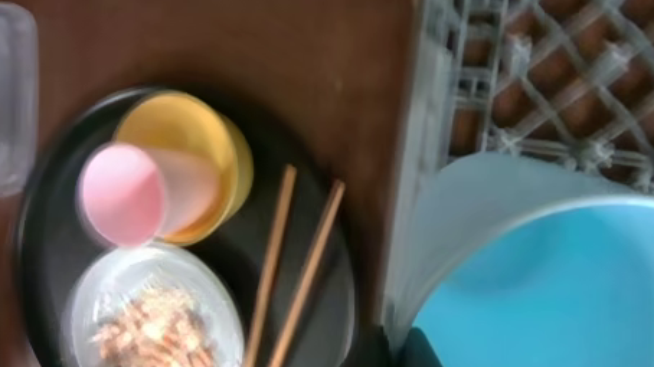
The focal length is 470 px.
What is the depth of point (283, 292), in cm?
40.6
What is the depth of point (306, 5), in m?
0.392
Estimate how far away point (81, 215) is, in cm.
45.6
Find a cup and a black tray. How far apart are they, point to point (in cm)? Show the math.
Cup: pixel (146, 187), depth ≈ 33.4 cm
Black tray: pixel (56, 251), depth ≈ 46.6 cm
Offset across the image ≈ 17.4 cm
Depth offset = 46.6 − 33.4 = 13.2 cm
Straight-line distance = √(offset across the image² + depth offset²) = √(17.4² + 13.2²) = 21.8 cm
